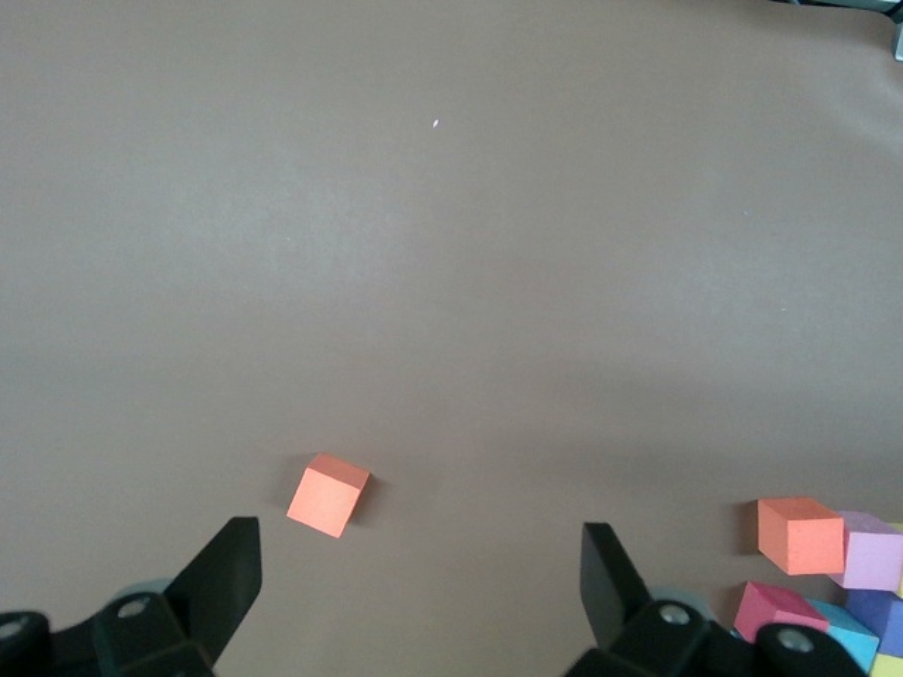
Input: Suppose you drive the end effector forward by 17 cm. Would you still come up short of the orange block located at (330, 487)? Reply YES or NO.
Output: YES
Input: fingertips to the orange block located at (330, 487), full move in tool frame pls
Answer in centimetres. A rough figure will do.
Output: 12 cm to the left; 13 cm down; 41 cm forward
